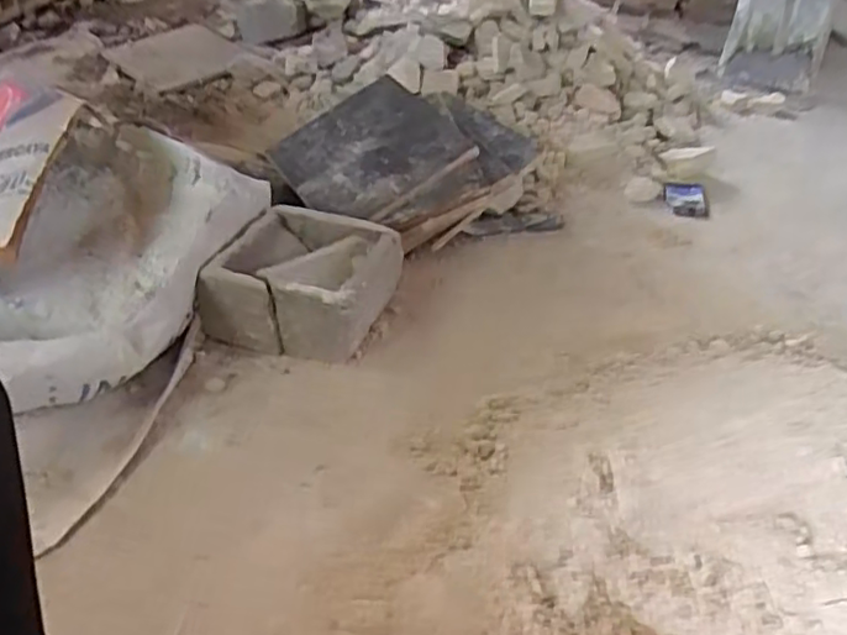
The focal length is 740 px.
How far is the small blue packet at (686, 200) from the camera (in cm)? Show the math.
Edge pixels: (663, 199), (707, 199)
Real size: about 8.0 cm
Apparent size = 707 - 663 = 44 px
Depth = focal length * real size / apparent size = 740 * 8.0 / 44 = 134.5 cm
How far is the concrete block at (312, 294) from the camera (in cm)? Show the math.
Edge pixels: (197, 282), (399, 281)
Real size: about 26.4 cm
Apparent size = sqrt((399 - 197)^2 + (282 - 281)^2) = 202 px
Depth = focal length * real size / apparent size = 740 * 26.4 / 202 = 96.7 cm
